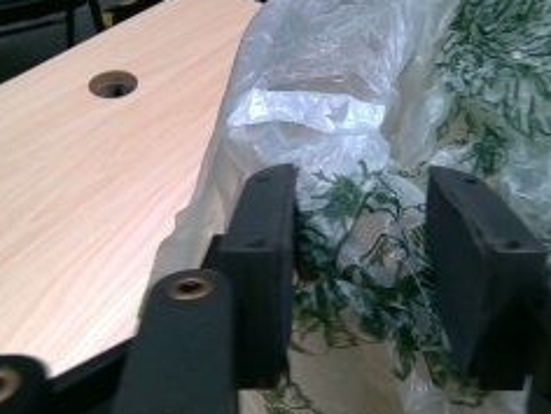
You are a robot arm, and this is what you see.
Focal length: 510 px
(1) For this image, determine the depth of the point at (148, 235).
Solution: 0.422 meters
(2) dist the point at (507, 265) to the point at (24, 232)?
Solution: 0.418 meters
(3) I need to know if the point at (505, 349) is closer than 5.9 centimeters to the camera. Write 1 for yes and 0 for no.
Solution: 0
